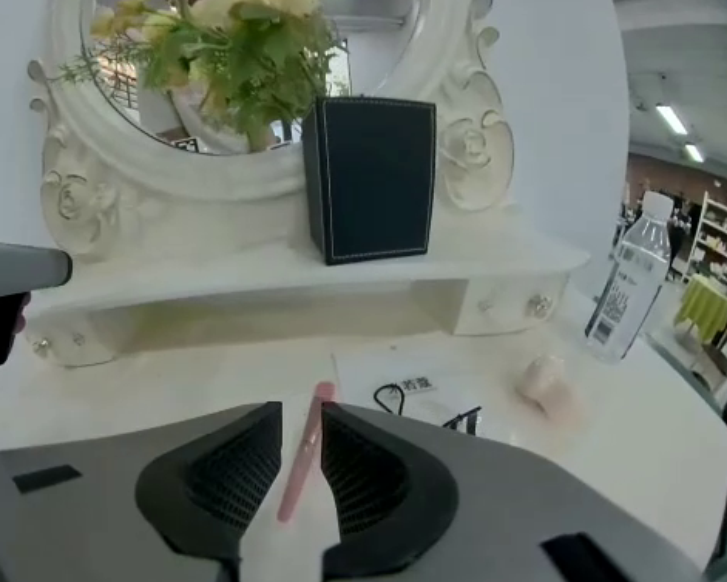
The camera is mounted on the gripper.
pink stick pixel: (311, 440)
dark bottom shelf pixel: Dark bottom shelf not visible
